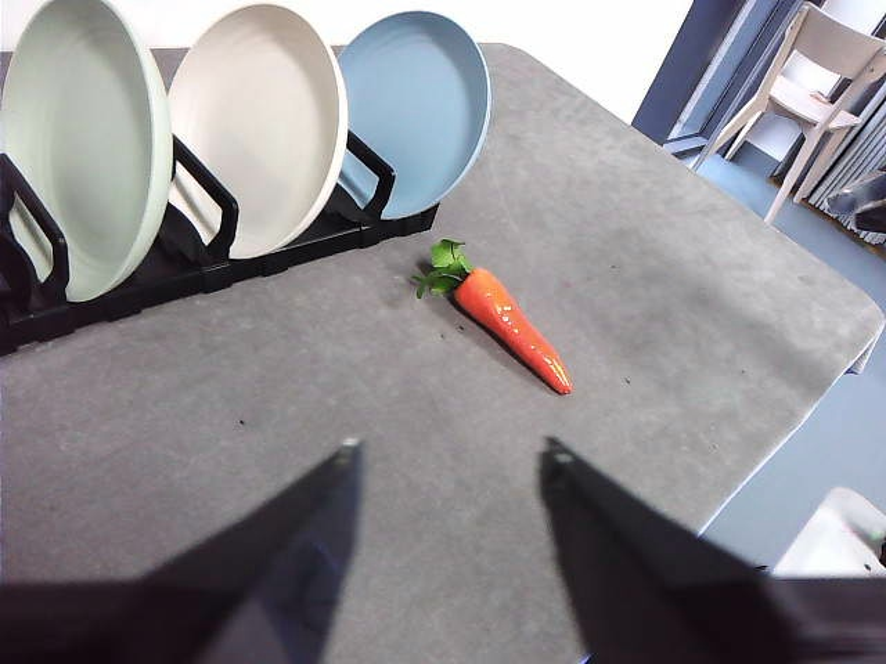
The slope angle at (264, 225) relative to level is 49 degrees.
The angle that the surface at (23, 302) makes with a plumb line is 88 degrees.
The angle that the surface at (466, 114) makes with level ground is 69 degrees.
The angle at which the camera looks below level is 42 degrees.
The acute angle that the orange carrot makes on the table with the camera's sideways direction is 48 degrees.
